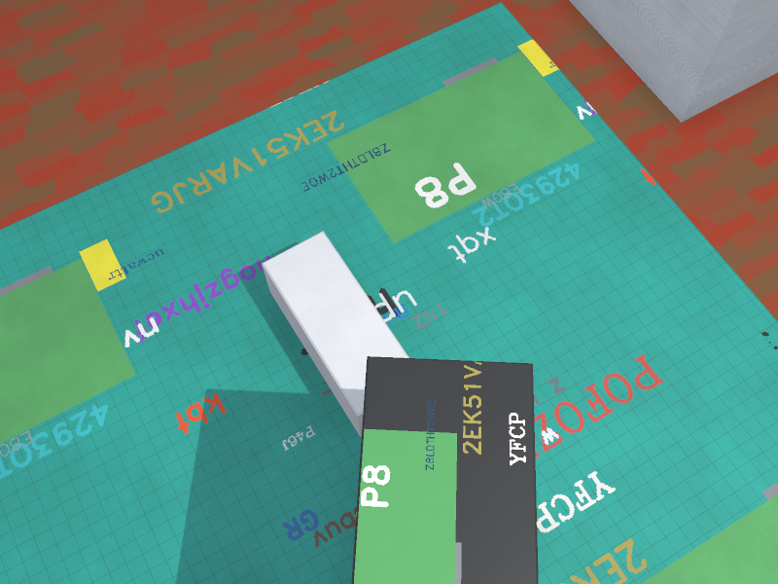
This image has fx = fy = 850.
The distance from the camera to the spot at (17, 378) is forty-nine centimetres.
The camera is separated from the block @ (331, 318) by forty-six centimetres.
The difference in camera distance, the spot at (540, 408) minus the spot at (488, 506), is nineteen centimetres.
